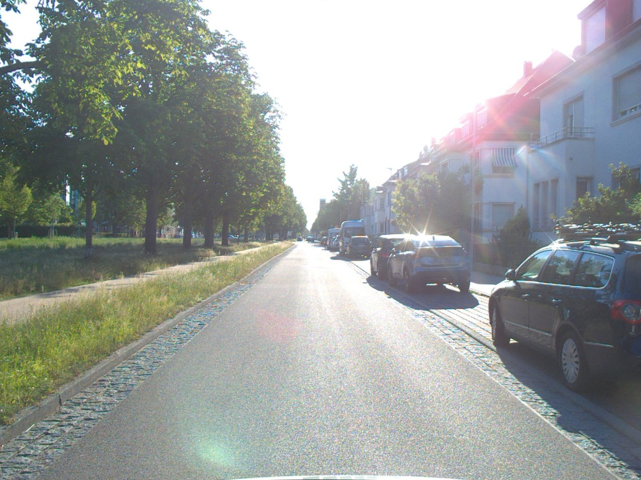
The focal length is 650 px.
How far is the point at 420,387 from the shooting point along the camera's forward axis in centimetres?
673

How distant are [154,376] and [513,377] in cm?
407

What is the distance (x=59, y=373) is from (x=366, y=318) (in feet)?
21.1

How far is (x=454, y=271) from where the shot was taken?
17.5 meters

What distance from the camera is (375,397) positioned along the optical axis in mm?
6234

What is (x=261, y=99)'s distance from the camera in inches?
1728

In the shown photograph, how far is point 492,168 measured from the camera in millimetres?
37689

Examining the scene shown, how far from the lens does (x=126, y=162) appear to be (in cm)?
2566

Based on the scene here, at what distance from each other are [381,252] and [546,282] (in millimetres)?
16058

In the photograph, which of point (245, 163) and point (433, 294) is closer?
point (433, 294)

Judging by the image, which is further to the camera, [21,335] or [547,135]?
[547,135]

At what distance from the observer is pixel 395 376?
7.19 m

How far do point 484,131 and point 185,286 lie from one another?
25.7 metres

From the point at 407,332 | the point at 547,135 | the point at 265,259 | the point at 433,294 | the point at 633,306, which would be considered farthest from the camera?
the point at 265,259

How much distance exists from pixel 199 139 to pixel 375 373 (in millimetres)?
28469

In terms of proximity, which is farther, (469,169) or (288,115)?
(288,115)

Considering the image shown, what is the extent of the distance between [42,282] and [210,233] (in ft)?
124

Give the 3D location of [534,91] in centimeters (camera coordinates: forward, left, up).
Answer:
(2766, -915, 609)

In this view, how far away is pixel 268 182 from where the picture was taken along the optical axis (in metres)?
54.4

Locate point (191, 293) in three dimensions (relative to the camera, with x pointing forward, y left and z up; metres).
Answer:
(14.64, 2.92, -1.15)

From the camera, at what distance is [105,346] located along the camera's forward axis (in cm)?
783

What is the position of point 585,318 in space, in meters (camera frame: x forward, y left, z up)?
(6.46, -2.64, -0.75)

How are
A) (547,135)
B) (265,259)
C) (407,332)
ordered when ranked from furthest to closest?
1. (265,259)
2. (547,135)
3. (407,332)
